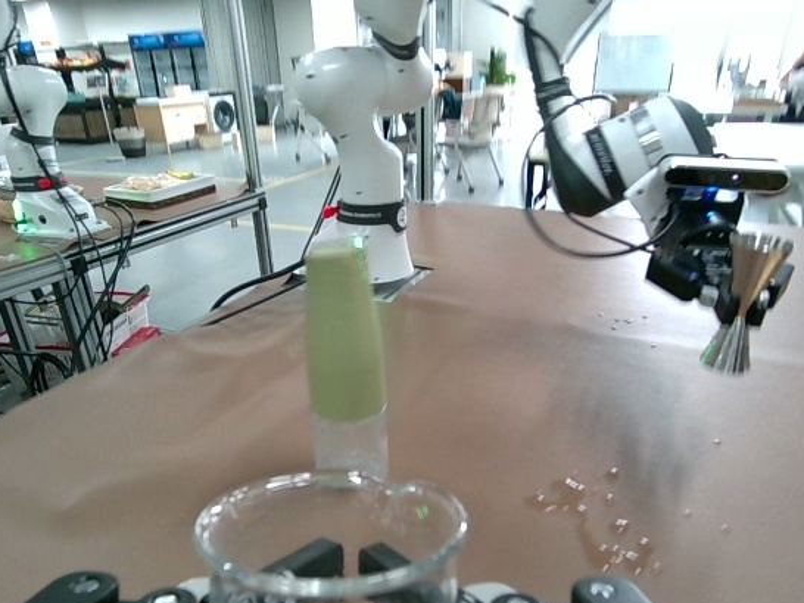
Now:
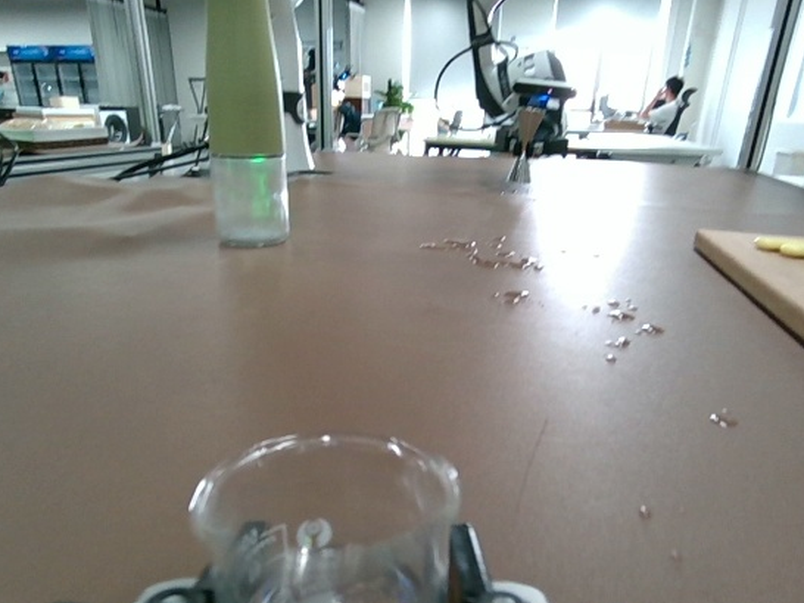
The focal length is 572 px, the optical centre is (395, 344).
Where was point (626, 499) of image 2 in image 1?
out of view
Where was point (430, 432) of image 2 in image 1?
out of view
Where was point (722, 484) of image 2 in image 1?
out of view
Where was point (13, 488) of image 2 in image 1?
out of view
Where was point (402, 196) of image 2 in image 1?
[504, 345]
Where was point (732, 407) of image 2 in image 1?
out of view
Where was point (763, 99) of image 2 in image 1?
out of view
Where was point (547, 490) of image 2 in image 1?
out of view
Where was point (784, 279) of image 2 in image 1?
out of view
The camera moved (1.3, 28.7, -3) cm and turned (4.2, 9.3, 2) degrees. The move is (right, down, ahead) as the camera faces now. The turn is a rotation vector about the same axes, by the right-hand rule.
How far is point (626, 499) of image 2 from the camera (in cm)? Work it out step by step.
Same point in image 1: out of view, so can't triangulate
Depth by eye ~ 20.6 cm
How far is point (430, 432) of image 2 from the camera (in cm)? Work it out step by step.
Same point in image 1: out of view, so can't triangulate
Depth by eye ~ 24.5 cm
